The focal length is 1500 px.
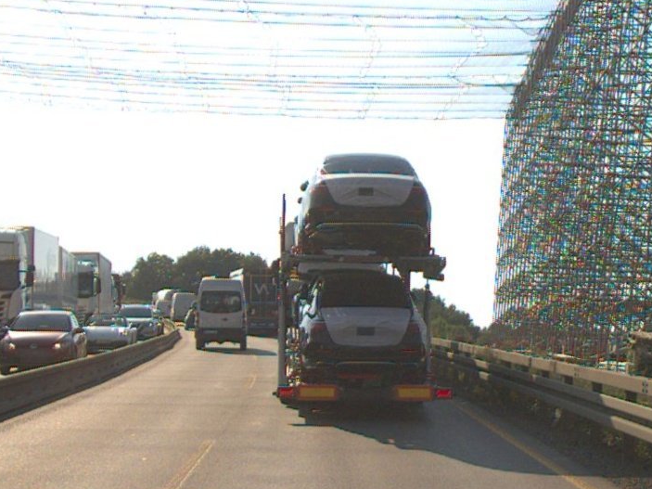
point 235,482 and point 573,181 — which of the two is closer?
point 235,482

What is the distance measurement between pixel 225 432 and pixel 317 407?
238 centimetres

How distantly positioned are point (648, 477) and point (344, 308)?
25.2 feet

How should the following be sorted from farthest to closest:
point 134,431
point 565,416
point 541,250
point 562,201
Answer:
point 541,250, point 562,201, point 565,416, point 134,431

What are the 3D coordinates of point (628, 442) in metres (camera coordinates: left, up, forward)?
(-3.29, -2.04, 16.11)

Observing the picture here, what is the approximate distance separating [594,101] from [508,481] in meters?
45.4

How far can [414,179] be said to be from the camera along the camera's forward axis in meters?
21.1

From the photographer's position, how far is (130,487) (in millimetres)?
13037

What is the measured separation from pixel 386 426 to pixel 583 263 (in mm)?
37839

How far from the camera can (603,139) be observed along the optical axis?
54.9 meters

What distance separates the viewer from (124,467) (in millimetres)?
14651

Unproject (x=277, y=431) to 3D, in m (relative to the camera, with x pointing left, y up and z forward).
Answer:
(0.62, -2.29, 19.31)

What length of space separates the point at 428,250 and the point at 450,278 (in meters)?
1.20

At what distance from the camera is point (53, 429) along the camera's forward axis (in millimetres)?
19303

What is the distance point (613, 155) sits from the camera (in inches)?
2251

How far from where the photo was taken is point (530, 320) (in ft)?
253

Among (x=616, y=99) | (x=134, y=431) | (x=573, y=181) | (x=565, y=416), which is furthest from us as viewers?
(x=573, y=181)

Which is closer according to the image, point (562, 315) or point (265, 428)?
point (265, 428)

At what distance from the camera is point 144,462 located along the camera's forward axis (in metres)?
15.1

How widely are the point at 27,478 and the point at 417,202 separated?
8.69m

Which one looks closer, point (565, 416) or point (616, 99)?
point (565, 416)

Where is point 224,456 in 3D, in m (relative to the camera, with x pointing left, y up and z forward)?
(1.07, -2.14, 15.84)

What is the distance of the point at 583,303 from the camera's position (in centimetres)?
5680
